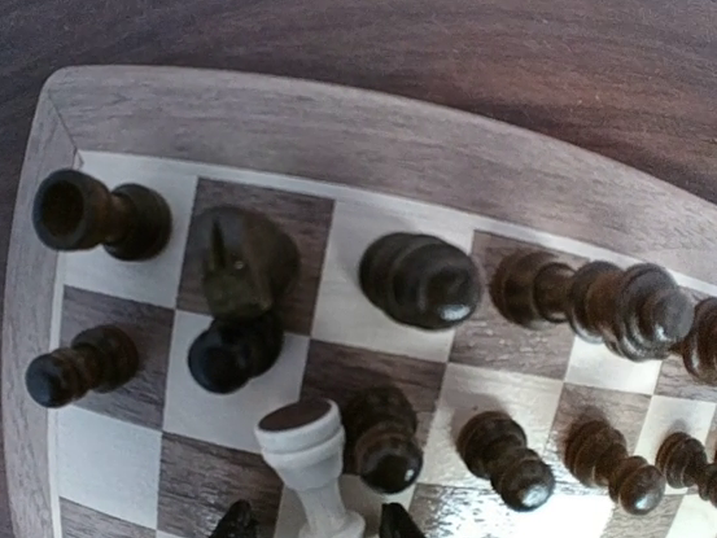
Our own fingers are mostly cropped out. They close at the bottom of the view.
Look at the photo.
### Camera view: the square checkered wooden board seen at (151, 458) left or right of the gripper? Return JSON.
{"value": "left"}

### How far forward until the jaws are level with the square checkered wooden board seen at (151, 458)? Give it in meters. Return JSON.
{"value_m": 0.009}

